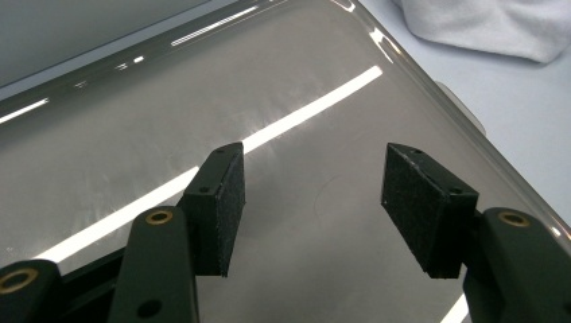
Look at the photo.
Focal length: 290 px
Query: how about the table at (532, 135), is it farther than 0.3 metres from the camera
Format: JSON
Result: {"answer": false}
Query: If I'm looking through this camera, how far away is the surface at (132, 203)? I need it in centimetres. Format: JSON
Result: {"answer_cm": 11.5}
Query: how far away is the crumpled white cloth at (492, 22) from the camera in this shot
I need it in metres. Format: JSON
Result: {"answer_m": 0.178}
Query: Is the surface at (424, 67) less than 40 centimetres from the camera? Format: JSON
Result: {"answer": true}
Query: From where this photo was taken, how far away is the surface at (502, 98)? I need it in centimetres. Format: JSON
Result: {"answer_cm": 17.7}
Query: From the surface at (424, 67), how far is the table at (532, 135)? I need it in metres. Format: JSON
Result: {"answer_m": 0.075}
